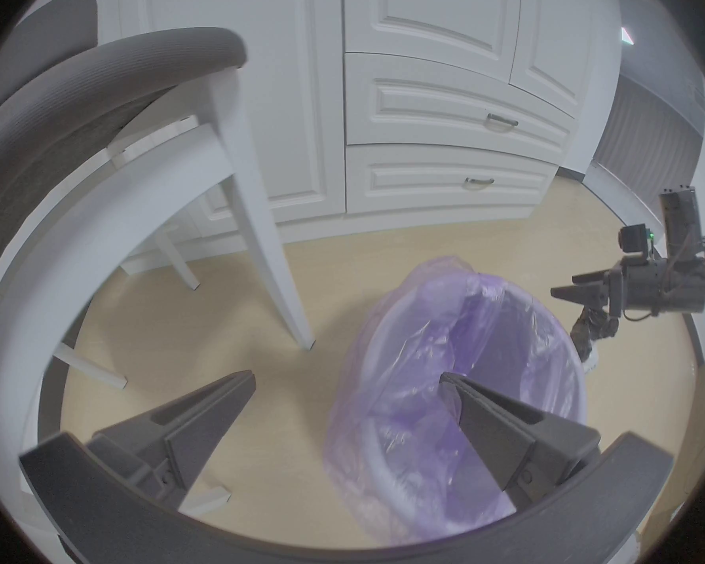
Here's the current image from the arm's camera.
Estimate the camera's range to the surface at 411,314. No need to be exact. 18 centimeters or so.
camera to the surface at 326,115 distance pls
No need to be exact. 32 centimeters, roughly.
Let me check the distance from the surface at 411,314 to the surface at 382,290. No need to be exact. Approximately 30 centimeters.
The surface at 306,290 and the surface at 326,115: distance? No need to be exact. Close to 38 centimeters.
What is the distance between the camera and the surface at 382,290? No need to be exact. About 48 centimeters.
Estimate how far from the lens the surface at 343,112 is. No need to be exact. Depth: 33 centimeters.
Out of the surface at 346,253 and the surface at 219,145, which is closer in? Closer: the surface at 219,145
